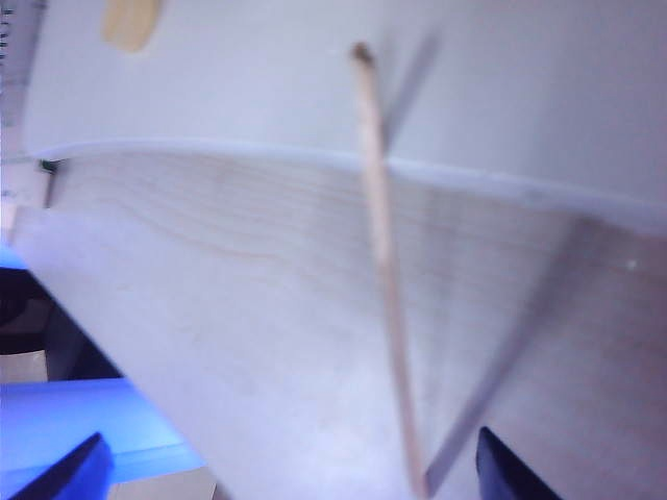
- Which is farther away in this picture, the spot at pixel (100, 210) or the spot at pixel (540, 134)?
- the spot at pixel (100, 210)
- I need to know which of the spot at pixel (9, 214) and the spot at pixel (217, 423) is farther from the camera.
- the spot at pixel (9, 214)
- need distance the spot at pixel (9, 214) to the spot at pixel (332, 64)
A rough figure will do.
- 24 inches
- Along the viewing direction, how far away is the spot at pixel (332, 64)? A rough figure will do.
- 5 inches
- how far away is the spot at pixel (543, 430) from the camera in this shot
A rough figure will do.
- 5 inches
